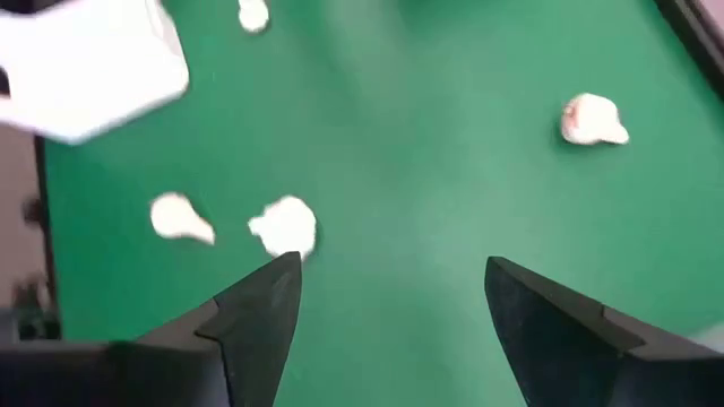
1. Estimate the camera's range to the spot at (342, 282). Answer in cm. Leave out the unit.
36.7
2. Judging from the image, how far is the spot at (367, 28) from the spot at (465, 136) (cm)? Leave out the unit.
17.7
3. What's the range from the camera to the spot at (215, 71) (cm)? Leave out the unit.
45.0
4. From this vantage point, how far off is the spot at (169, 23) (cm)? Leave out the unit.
45.1
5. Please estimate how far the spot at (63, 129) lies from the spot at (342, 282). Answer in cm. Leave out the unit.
37.4
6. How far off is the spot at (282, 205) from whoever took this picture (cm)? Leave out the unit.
36.6
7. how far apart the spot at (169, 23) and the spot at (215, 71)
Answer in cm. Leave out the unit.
8.5
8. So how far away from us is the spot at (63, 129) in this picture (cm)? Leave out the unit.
42.6
